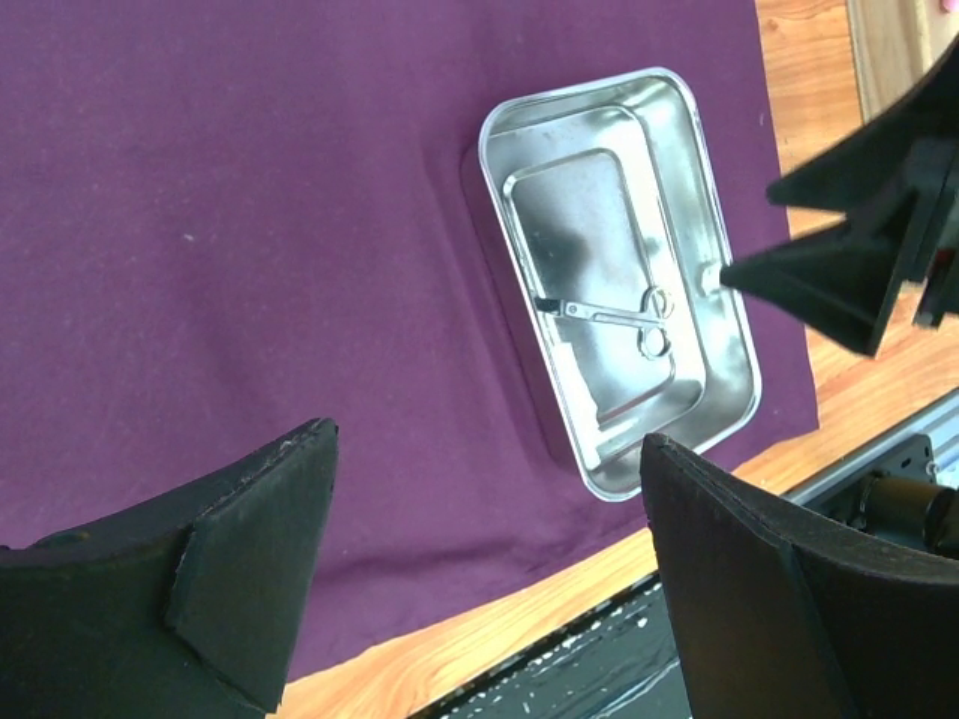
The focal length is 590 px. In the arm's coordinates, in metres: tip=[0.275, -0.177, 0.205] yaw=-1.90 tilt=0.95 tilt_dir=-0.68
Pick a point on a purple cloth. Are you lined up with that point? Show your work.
Purple cloth: pixel (241, 255)
Going straight down, the gripper lands at: (340, 395)
Gap right in the image: about -0.052 m
Gap up in the image: about 0.071 m
Image right, in the arm's axes = (cos(yaw), sin(yaw)) = (cos(-1.90), sin(-1.90)) = (-0.323, -0.946)
Image up, in the arm's axes = (-sin(yaw), cos(yaw)) = (0.946, -0.323)
Move = gap right * image right + gap up * image up = -0.052 * (-0.323, -0.946) + 0.071 * (0.946, -0.323) = (0.084, 0.026) m
Target = tip + move = (0.275, -0.177) + (0.084, 0.026) = (0.359, -0.151) m
Length of the move = sqrt(0.084^2 + 0.026^2) = 0.088 m
Lined up (within 0.02 m)? 0.088 >= 0.02, so no
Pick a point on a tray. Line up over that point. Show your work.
Tray: pixel (597, 173)
Going straight down, the gripper lands at: (340, 395)
Gap right in the image: about 0.164 m
Gap up in the image: about 0.147 m
Image right, in the arm's axes = (cos(yaw), sin(yaw)) = (cos(-1.90), sin(-1.90)) = (-0.323, -0.946)
Image up, in the arm's axes = (-sin(yaw), cos(yaw)) = (0.946, -0.323)
Move = gap right * image right + gap up * image up = 0.164 * (-0.323, -0.946) + 0.147 * (0.946, -0.323) = (0.086, -0.203) m
Target = tip + move = (0.275, -0.177) + (0.086, -0.203) = (0.361, -0.380) m
Length of the move = sqrt(0.086^2 + (-0.203)^2) = 0.220 m
Lined up before the move (within 0.02 m)? 0.220 >= 0.02, so no
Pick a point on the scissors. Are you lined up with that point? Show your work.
Scissors: pixel (654, 343)
Going straight down, the gripper lands at: (340, 395)
Gap right in the image: about 0.220 m
Gap up in the image: about 0.036 m
Image right, in the arm's axes = (cos(yaw), sin(yaw)) = (cos(-1.90), sin(-1.90)) = (-0.323, -0.946)
Image up, in the arm's axes = (-sin(yaw), cos(yaw)) = (0.946, -0.323)
Move = gap right * image right + gap up * image up = 0.220 * (-0.323, -0.946) + 0.036 * (0.946, -0.323) = (-0.037, -0.220) m
Target = tip + move = (0.275, -0.177) + (-0.037, -0.220) = (0.238, -0.397) m
Length of the move = sqrt((-0.037)^2 + (-0.220)^2) = 0.223 m
Lined up (within 0.02 m)? 0.223 >= 0.02, so no
